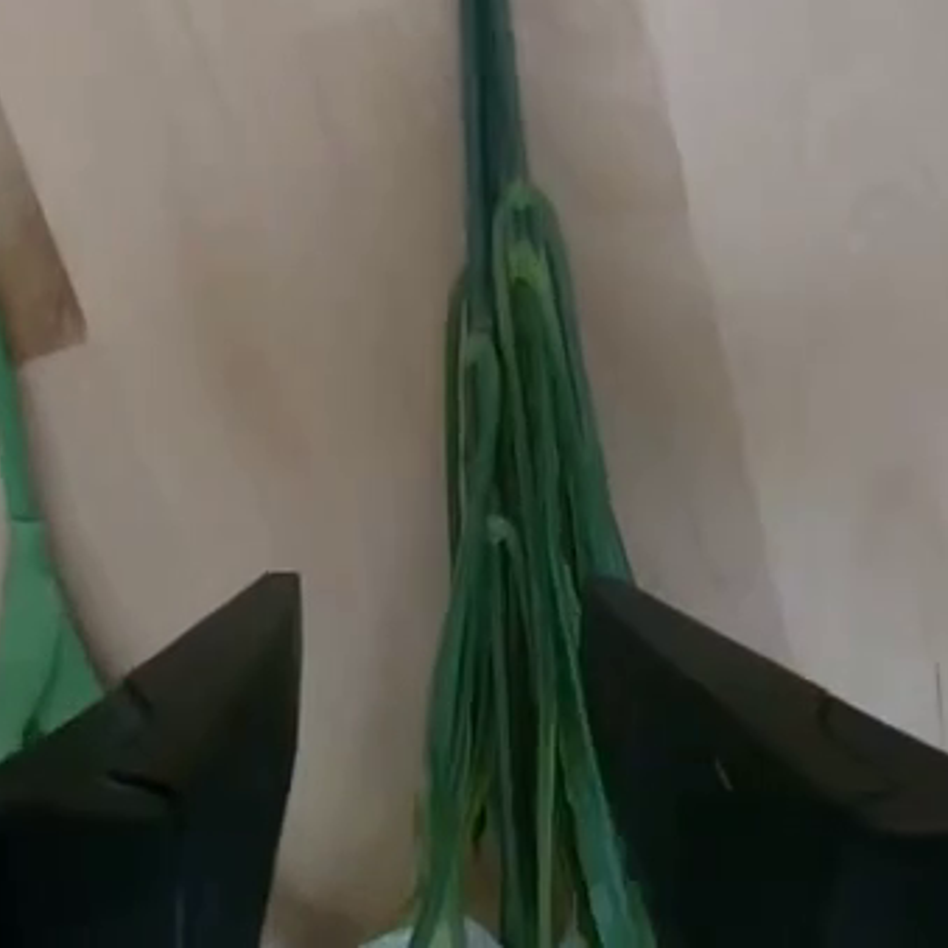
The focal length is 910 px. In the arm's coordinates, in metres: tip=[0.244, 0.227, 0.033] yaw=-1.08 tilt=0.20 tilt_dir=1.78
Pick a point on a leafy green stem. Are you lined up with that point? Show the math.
Leafy green stem: pixel (510, 476)
Where the gripper would land: (467, 517)
Error right in the picture: about 0.007 m
Error up in the picture: about 0.007 m
Picture right, in the arm's axes = (cos(yaw), sin(yaw)) = (cos(-1.08), sin(-1.08)) = (0.471, -0.882)
Picture up, in the arm's axes = (-sin(yaw), cos(yaw)) = (0.882, 0.471)
Move = error right * picture right + error up * picture up = 0.007 * (0.471, -0.882) + 0.007 * (0.882, 0.471) = (0.009, -0.003) m
Target = tip + move = (0.244, 0.227) + (0.009, -0.003) = (0.253, 0.224) m
Distance to move = sqrt(0.009^2 + (-0.003)^2) = 0.009 m
Lined up (within 0.02 m)? 0.009 < 0.02, so yes
